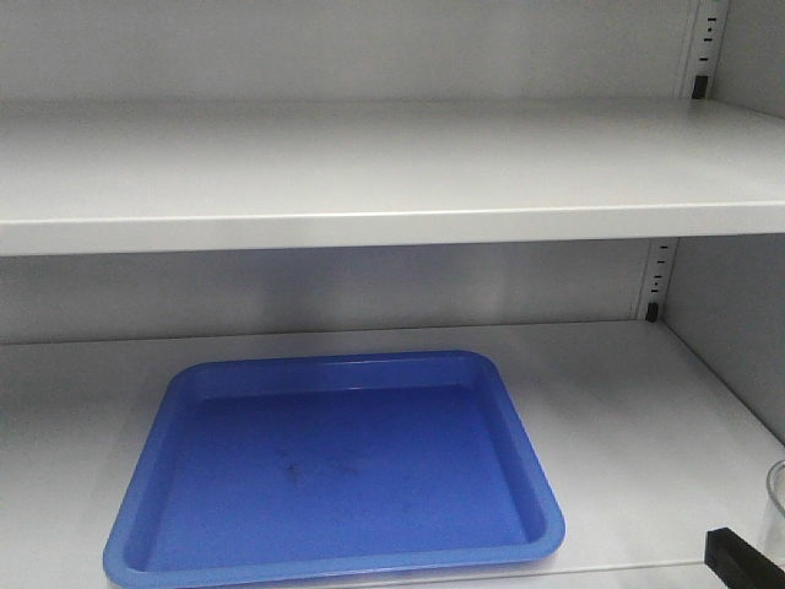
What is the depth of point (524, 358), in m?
0.700
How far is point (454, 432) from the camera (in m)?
0.581
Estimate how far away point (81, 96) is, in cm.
62.3
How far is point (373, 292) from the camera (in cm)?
75.3
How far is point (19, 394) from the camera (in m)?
0.634
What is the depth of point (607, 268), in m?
0.762
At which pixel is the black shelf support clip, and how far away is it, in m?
(702, 82), 0.661 m
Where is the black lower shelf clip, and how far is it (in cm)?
(653, 307), 78.3 cm
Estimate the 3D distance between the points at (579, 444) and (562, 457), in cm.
2.8
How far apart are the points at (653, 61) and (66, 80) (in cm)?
61.9
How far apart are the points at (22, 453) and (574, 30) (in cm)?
68.7
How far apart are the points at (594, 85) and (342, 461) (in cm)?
48.4
